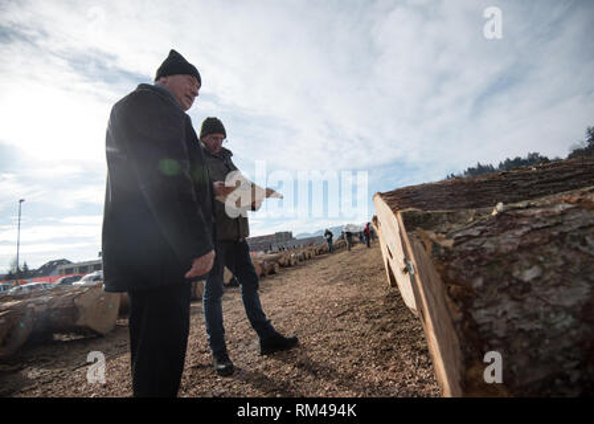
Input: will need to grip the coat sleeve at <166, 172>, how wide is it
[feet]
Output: About 0.7 ft.
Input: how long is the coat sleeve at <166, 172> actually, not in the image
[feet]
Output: I'd say 2.3 ft.
